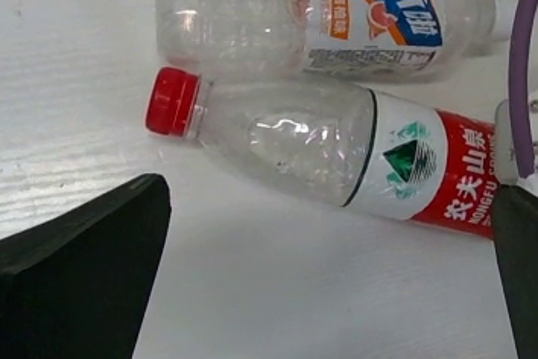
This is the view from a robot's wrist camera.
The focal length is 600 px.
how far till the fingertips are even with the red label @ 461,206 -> 7.7 centimetres
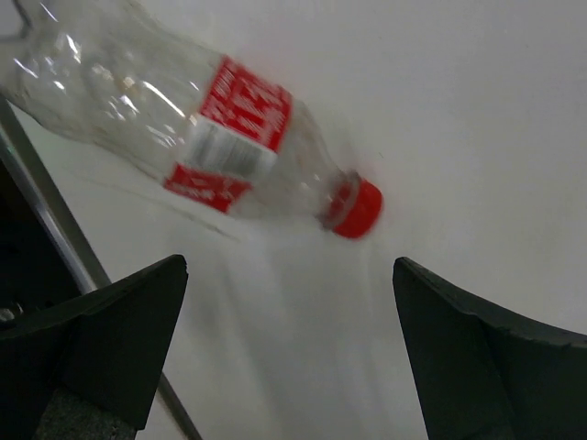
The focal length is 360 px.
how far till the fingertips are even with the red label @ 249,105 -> 3.0 centimetres
